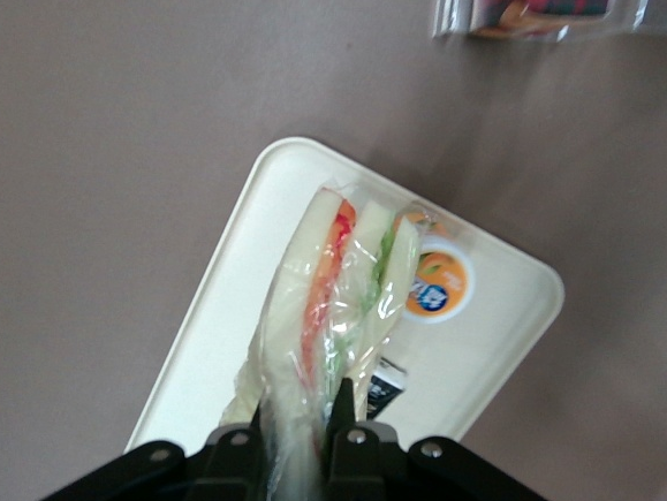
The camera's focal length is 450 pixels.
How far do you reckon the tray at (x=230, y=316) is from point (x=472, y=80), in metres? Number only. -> 0.265
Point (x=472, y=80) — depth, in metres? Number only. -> 0.310
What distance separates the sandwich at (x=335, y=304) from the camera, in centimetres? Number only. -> 15.0
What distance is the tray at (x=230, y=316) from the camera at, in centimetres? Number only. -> 37.9
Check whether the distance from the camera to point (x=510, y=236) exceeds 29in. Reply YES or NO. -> NO
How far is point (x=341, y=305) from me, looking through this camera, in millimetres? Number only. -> 151
